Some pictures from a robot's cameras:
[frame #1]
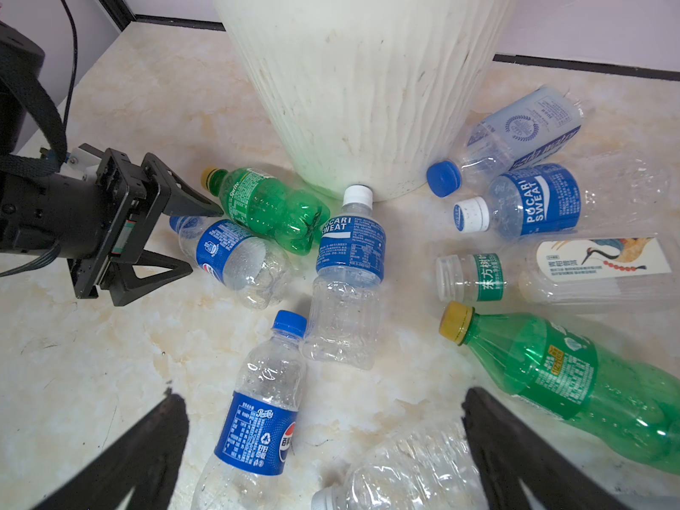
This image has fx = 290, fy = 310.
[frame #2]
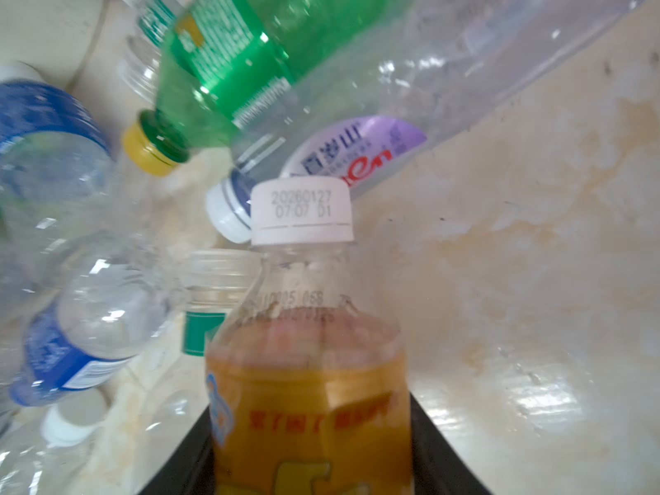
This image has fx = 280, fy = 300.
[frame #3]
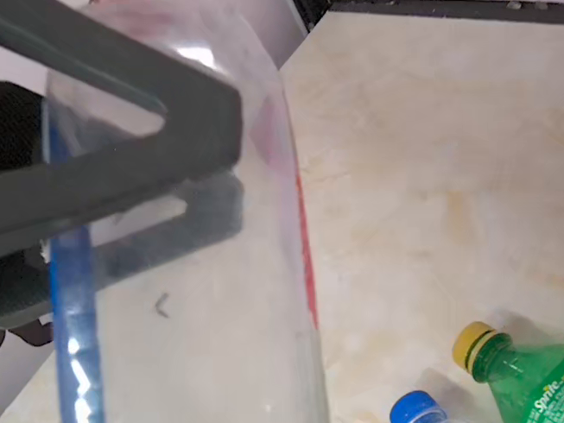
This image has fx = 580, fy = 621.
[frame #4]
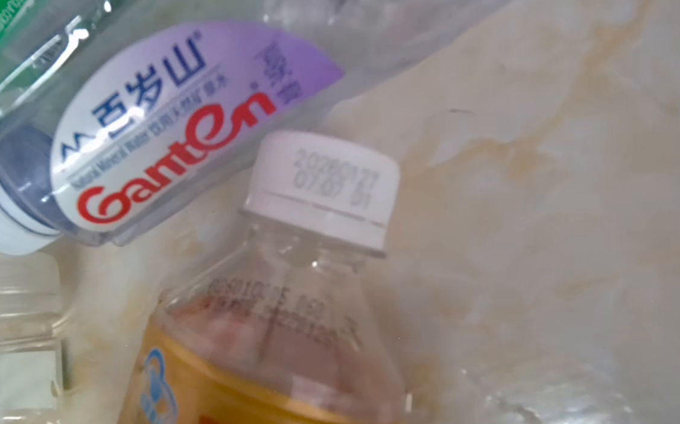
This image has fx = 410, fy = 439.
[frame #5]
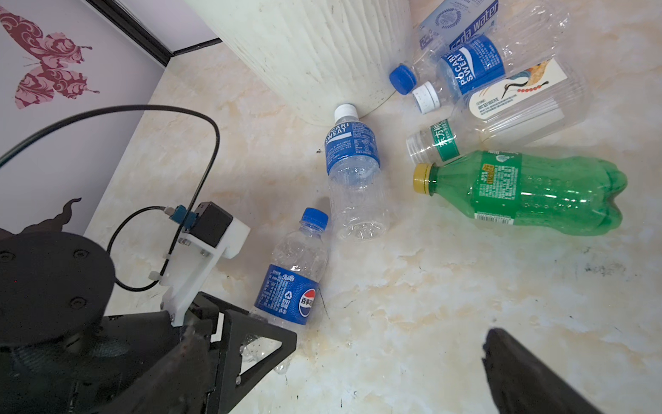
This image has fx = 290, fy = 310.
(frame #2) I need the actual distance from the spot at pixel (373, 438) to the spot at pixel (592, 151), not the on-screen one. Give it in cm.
The real-world distance between the spot at pixel (373, 438) and the spot at pixel (592, 151) is approximately 14.3 cm.
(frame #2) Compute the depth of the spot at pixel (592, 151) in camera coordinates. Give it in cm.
The camera sees the spot at pixel (592, 151) at a depth of 12.5 cm.
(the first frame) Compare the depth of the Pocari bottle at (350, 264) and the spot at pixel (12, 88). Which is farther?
Of the Pocari bottle at (350, 264) and the spot at pixel (12, 88), the one with the larger depth is the Pocari bottle at (350, 264).
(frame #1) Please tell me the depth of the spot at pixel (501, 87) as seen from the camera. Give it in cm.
The distance from the camera to the spot at pixel (501, 87) is 37.2 cm.
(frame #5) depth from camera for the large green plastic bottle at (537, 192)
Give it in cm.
The camera sees the large green plastic bottle at (537, 192) at a depth of 22.1 cm.
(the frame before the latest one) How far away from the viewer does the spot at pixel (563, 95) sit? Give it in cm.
The depth of the spot at pixel (563, 95) is 11.8 cm.
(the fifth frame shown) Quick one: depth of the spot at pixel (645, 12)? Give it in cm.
The spot at pixel (645, 12) lies at roughly 27.2 cm from the camera.
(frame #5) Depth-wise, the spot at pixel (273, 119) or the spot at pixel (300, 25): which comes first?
Looking at the spot at pixel (273, 119) and the spot at pixel (300, 25), what sits nearer the lens is the spot at pixel (300, 25).
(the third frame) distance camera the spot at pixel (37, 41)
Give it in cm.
In camera coordinates, the spot at pixel (37, 41) has a depth of 11.0 cm.
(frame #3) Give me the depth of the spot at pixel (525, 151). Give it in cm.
Along the camera's viewing axis, the spot at pixel (525, 151) is 47.2 cm out.
